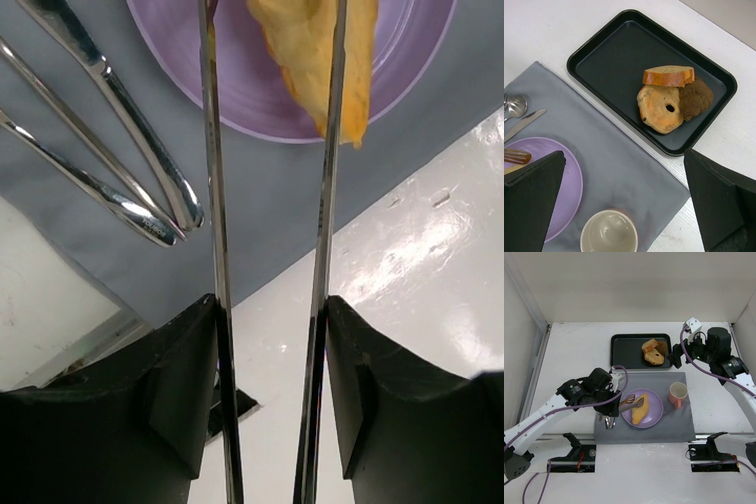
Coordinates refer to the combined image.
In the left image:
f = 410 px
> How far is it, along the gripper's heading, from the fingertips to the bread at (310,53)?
0.131 m.
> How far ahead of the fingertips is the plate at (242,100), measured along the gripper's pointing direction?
0.149 m.
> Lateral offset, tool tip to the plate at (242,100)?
0.021 m to the left.
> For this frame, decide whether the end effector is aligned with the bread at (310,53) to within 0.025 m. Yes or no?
No.
